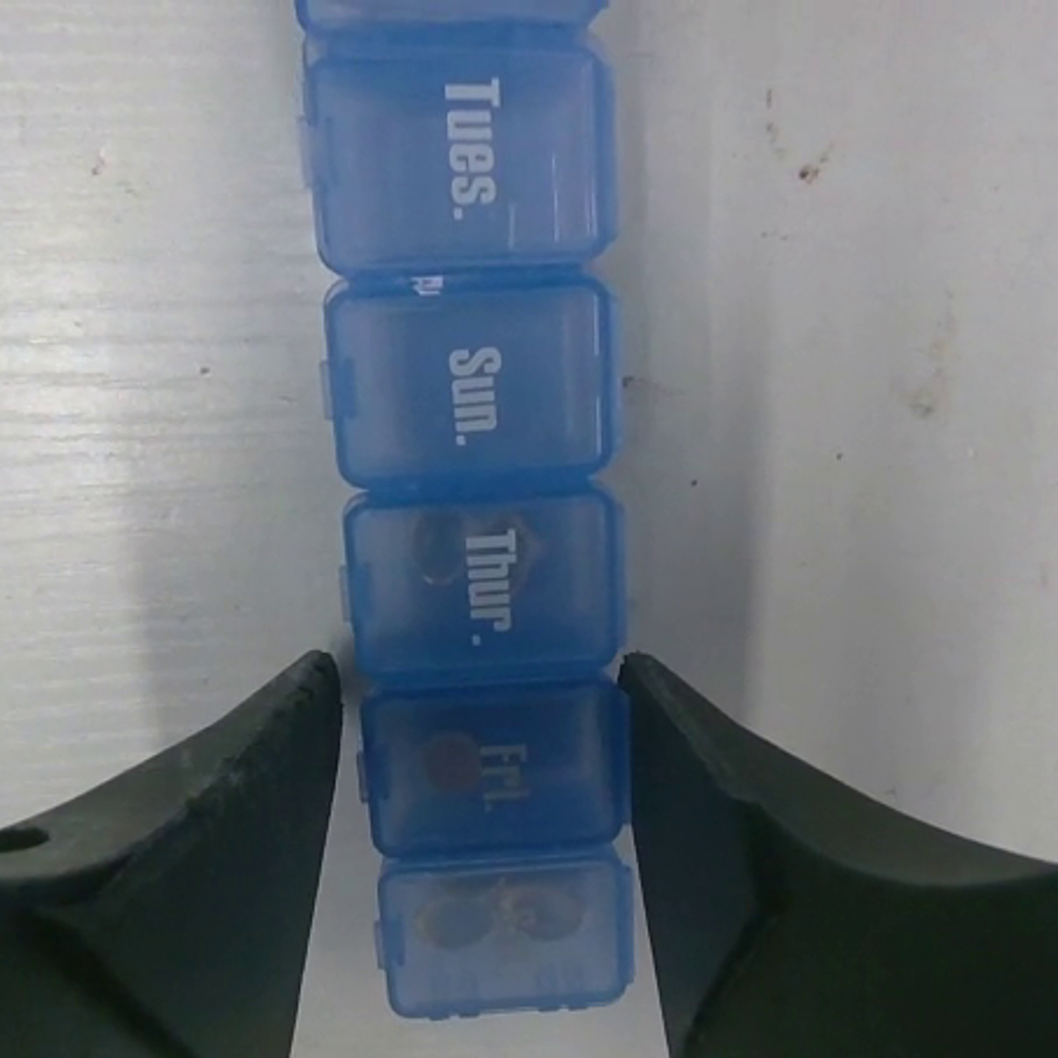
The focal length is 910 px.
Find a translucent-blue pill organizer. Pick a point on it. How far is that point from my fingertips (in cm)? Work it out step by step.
Where the fingertips would meet: pixel (479, 673), depth ≈ 14.9 cm
Translucent-blue pill organizer: pixel (481, 767), depth ≈ 13.3 cm
Forward = object depth − fingertip depth = 13.3 − 14.9 = -1.6 cm
Right of the fingertips ≈ 0.0 cm
Down from the fingertips ≈ 1.2 cm
Distance = √(forward² + right² + down²) = √((-1.6)² + 0.0² + 1.2²) = 2.0 cm
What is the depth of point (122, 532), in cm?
14.5
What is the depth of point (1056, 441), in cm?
15.1
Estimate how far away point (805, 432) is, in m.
0.148
